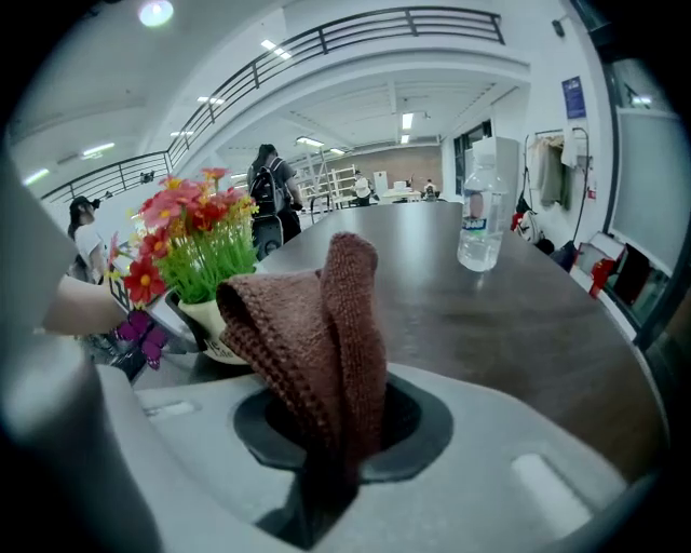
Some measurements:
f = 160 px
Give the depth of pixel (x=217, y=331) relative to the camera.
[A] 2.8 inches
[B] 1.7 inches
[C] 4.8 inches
C
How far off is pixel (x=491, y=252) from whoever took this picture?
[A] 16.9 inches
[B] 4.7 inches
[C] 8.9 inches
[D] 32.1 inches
C
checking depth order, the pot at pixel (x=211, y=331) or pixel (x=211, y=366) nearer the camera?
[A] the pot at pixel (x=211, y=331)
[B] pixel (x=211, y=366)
A
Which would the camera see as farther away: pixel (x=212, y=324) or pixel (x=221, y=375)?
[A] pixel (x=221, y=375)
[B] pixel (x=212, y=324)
A
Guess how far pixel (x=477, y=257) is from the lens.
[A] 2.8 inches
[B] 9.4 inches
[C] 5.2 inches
B
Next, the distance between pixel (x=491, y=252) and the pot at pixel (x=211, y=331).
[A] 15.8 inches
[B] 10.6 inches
A
